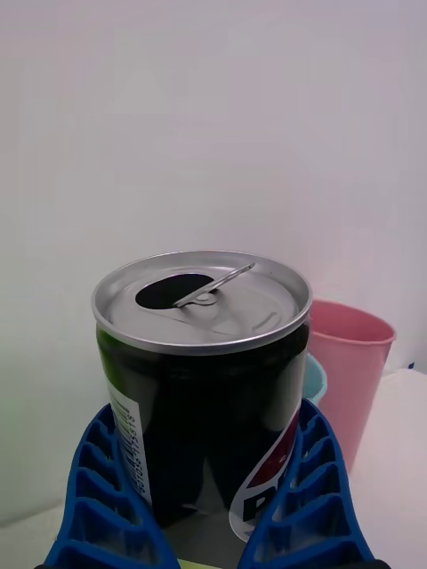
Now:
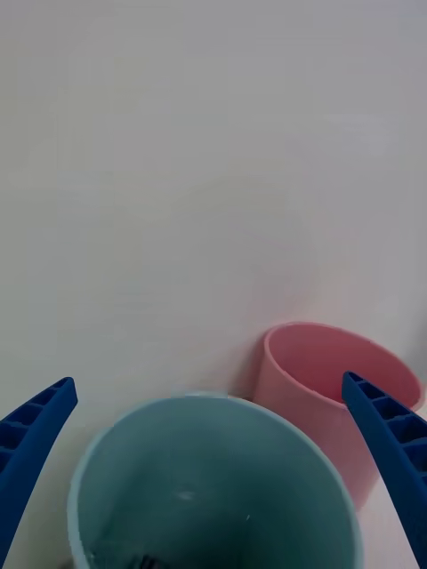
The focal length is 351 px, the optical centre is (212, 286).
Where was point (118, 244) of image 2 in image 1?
[167, 226]
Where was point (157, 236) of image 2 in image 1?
[192, 221]
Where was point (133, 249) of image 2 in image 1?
[177, 229]
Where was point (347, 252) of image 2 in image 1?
[337, 244]
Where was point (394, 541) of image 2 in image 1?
[393, 480]
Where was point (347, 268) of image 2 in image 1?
[339, 258]
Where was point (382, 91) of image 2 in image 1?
[349, 122]
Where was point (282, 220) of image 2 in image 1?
[279, 215]
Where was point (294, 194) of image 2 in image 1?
[287, 196]
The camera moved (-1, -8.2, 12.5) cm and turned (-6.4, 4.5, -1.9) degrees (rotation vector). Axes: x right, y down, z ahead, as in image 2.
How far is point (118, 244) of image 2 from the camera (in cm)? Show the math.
In image 1: (167, 226)
Lens distortion: small
Without the rotation = (167, 226) rotated by (6.4, -4.5, 1.9) degrees = (140, 182)
Disparity in y = 182 - 244 = -62 px
Pixels from centre = 182 - 286 = -104 px
Depth = (focal length * move down - pixels from centre * move ahead) / disparity = (351 * (-8.2) - (-104) * 12.5) / (-62) = (-2878.2 - (-1300)) / (-62) = -1578.2 / (-62) = 25.5 cm
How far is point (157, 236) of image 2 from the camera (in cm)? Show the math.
In image 1: (192, 221)
Lens distortion: small
Without the rotation = (192, 221) rotated by (6.4, -4.5, 1.9) degrees = (166, 178)
Disparity in y = 178 - 236 = -58 px
Pixels from centre = 178 - 286 = -108 px
Depth = (focal length * move down - pixels from centre * move ahead) / disparity = (351 * (-8.2) - (-108) * 12.5) / (-58) = (-2878.2 - (-1350)) / (-58) = -1528.2 / (-58) = 26.3 cm
